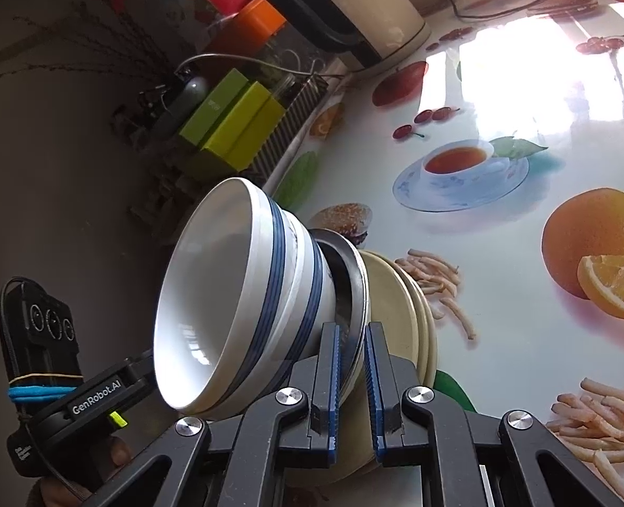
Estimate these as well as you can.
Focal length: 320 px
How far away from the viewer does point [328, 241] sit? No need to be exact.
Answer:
15 centimetres
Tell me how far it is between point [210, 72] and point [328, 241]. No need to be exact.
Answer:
53 centimetres
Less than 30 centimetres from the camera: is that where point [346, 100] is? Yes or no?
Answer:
no
